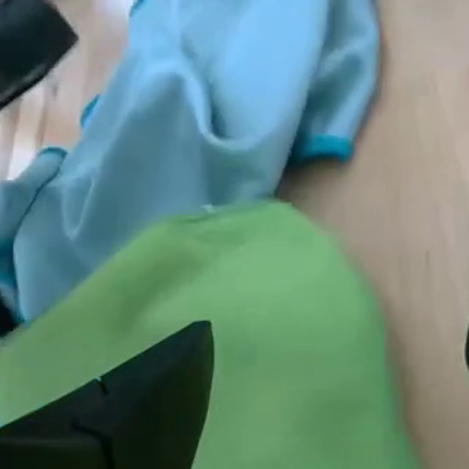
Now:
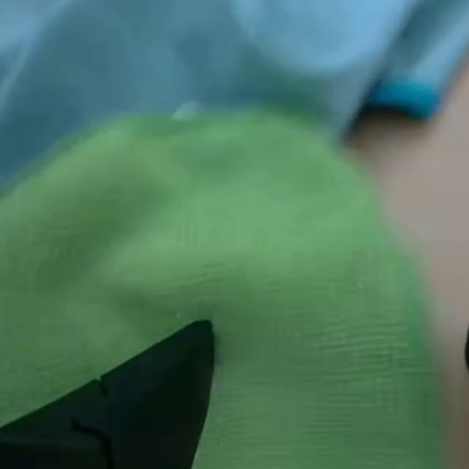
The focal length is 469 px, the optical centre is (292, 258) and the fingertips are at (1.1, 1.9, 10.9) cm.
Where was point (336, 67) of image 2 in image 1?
[255, 143]
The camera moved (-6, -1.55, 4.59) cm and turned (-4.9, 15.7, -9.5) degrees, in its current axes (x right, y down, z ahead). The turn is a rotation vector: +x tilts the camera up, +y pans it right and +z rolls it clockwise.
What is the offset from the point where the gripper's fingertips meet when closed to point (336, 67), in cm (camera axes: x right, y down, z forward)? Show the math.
Match in image 1: (255, 143)
Lens distortion: small
With the camera's turn undone = (255, 143) rotated by (4.9, -15.7, 9.5) degrees = (142, 75)
Disparity in x = 142 - 336 = -194 px
Pixels from centre = 142 - 292 = -150 px
Depth = (focal length · move right - pixels from centre · move ahead) / disparity = (469 · (-6) - (-150) · 4.59) / (-194) = (-2814 - (-688.5)) / (-194) = -2125.5 / (-194) = 11.0 cm
Right of the camera = (x - centre x) · depth / focal length = (336 - 292) · 11.0 / 469 = 1.0 cm
Down from the camera = (y - centre y) · depth / focal length = (67 - 258) · 11.0 / 469 = -4.5 cm
Offset = (right, down, depth) - fingertips = (1.0, -4.5, 11.0) - (1.1, 1.9, 10.9) = (-0.1, -6.4, 0.1) cm
If I closed now, would that point be between the fingertips? no
